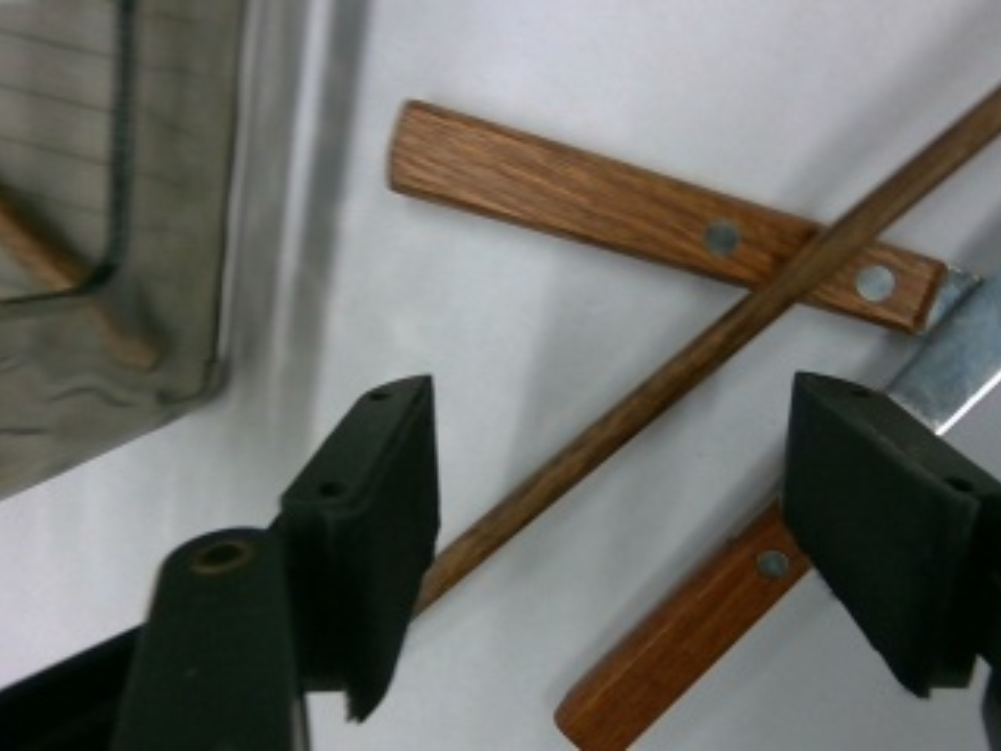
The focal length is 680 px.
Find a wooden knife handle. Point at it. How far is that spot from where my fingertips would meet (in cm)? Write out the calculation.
Where the fingertips would meet: pixel (617, 421), depth: about 11.4 cm
Wooden knife handle: pixel (630, 686), depth: about 14.2 cm
Forward = object depth - fingertip depth = 14.2 - 11.4 = 2.8 cm
Right of the fingertips: about 0.5 cm
Down from the fingertips: about 5.8 cm
Straight-line distance = sqrt(forward^2 + right^2 + down^2) = sqrt(2.8^2 + 0.5^2 + 5.8^2) = 6.5 cm
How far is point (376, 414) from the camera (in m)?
0.09
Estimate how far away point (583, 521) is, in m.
0.14
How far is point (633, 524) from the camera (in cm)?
14.2
